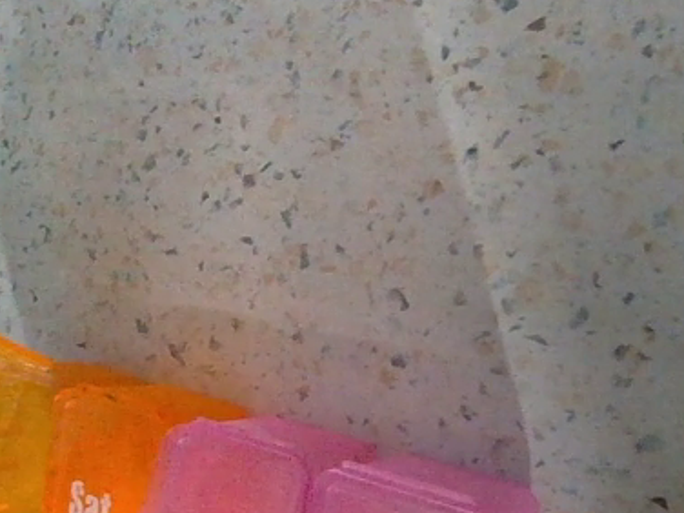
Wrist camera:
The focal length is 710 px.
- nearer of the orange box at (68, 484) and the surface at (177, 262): The orange box at (68, 484).
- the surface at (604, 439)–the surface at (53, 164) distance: 142 millimetres.
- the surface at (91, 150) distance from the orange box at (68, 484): 78 millimetres.
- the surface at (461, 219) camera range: 116 millimetres.
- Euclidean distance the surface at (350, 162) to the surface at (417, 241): 20 millimetres.
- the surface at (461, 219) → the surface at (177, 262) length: 65 millimetres.
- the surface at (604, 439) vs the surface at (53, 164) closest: The surface at (604, 439).
